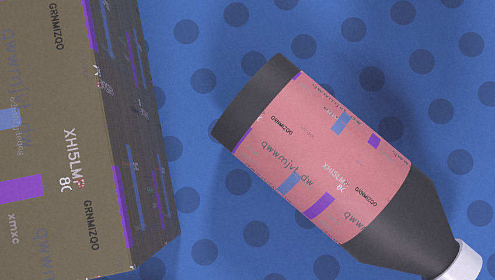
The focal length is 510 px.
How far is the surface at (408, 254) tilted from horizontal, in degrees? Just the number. 39
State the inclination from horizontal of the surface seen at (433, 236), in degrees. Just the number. 30
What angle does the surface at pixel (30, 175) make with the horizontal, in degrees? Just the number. 0
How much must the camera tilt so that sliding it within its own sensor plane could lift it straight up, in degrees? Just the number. 85
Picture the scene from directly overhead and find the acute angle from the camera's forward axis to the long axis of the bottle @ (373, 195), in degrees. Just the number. 52
